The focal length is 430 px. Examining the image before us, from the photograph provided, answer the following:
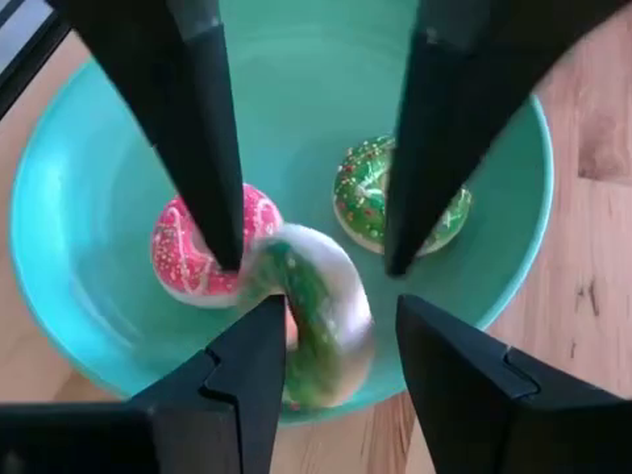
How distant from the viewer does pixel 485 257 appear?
0.458ft

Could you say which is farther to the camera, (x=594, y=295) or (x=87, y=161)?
(x=87, y=161)

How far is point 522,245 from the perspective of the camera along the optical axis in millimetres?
132

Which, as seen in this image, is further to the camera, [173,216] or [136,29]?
[173,216]

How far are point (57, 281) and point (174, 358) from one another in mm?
52

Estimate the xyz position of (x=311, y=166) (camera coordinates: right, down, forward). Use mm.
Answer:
(-2, -29, 179)

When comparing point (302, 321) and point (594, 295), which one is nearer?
point (302, 321)

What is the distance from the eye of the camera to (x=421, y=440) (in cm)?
13.1

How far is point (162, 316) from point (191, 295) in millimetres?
19

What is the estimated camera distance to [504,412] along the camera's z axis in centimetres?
6.0

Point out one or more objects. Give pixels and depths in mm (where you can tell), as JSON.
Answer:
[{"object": "white-green donut", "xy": [307, 314], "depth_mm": 104}, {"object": "green donut", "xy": [368, 188], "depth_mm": 150}, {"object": "pink donut", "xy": [195, 245]}]

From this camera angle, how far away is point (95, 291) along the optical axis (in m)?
0.16

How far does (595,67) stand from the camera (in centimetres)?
19.4

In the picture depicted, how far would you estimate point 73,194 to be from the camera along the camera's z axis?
174 millimetres

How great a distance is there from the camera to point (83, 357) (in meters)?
0.13

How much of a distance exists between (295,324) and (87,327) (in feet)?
0.26

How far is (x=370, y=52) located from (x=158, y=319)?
0.14 m

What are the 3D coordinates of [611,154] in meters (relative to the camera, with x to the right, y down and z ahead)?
(0.118, -0.033, 0.172)
